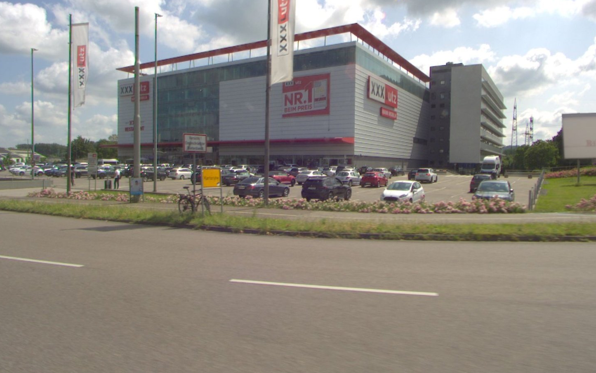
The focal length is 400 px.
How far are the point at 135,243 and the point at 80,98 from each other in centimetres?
2057

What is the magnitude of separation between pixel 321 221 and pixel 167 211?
6291 millimetres

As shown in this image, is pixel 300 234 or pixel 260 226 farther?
pixel 260 226

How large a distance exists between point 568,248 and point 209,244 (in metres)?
7.40

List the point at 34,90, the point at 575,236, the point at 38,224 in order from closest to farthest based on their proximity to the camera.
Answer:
the point at 575,236, the point at 38,224, the point at 34,90

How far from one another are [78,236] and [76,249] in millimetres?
2211

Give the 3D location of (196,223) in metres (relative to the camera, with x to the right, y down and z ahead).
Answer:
(-3.13, 1.11, 12.55)

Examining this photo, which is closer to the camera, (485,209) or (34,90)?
(485,209)

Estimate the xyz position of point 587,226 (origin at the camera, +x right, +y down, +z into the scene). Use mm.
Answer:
(6669, 878, 9454)

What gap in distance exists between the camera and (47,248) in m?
8.45

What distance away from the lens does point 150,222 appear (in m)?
13.7

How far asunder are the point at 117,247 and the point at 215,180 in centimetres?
521

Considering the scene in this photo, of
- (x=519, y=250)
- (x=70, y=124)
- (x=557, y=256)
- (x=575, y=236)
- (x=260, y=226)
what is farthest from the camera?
(x=70, y=124)

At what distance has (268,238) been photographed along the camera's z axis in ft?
33.5

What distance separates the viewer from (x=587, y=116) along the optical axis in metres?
42.9

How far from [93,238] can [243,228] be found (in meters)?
3.87

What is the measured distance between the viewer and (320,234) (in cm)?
1065

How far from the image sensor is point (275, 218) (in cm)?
1267

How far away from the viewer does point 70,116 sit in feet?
84.3

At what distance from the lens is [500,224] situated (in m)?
10.2

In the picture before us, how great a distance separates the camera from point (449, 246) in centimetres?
856

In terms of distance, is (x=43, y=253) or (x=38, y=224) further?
(x=38, y=224)

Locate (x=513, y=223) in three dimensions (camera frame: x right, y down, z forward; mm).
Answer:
(5397, 886, 10245)
